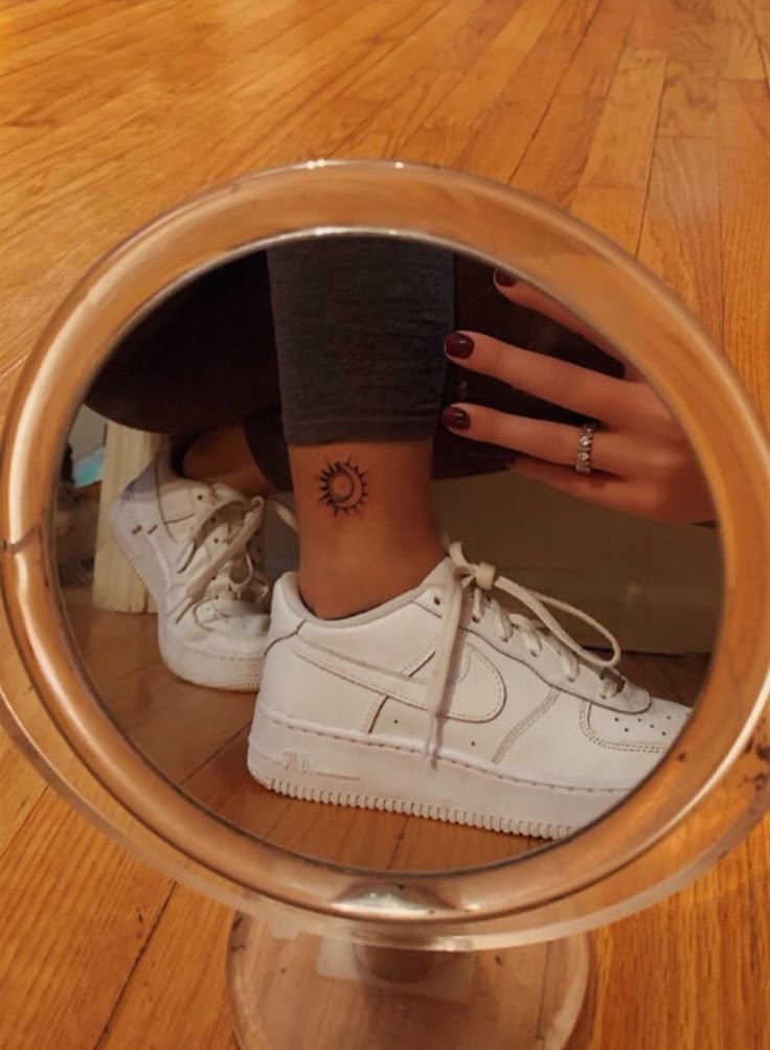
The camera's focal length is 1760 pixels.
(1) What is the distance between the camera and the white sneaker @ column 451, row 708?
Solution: about 0.976 m
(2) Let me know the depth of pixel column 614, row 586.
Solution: about 0.935 m
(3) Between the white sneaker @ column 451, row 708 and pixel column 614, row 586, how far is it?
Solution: about 0.117 m
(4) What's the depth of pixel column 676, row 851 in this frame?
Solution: about 0.911 m
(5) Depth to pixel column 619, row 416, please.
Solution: about 0.890 m
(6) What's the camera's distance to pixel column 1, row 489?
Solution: about 0.908 m
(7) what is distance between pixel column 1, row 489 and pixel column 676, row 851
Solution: about 0.396 m
